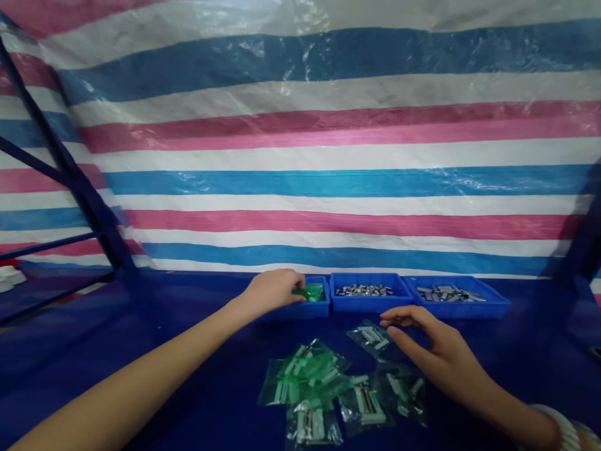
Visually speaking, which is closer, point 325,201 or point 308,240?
point 325,201

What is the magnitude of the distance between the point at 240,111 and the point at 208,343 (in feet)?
1.577

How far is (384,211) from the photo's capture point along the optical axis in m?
0.430

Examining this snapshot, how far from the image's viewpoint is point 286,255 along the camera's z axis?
55.6 cm

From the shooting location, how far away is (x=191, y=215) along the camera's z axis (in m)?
0.552

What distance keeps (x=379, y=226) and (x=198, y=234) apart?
482 mm

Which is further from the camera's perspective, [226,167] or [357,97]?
[226,167]

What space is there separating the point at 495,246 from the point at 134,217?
94.3 centimetres

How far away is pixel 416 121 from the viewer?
1.094 feet

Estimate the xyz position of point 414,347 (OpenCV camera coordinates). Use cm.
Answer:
(12.3, 17.4, 20.8)

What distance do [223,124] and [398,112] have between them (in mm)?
330

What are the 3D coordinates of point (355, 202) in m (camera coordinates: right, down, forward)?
(0.123, -0.068, 0.437)

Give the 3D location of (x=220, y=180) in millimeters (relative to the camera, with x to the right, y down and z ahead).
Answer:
(-190, -143, 495)

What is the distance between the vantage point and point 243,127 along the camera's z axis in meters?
0.399

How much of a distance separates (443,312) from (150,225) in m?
0.760

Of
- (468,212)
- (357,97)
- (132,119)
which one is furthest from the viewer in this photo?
(132,119)

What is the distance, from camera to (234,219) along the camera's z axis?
0.541 m

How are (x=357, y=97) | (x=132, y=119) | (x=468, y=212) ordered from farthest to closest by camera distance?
(x=132, y=119) > (x=468, y=212) > (x=357, y=97)

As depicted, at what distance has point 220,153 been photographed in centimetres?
44.7

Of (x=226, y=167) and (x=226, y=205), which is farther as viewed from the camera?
(x=226, y=205)

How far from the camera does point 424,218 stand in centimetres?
42.2

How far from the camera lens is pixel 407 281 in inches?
15.41

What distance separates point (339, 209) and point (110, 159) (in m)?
0.575
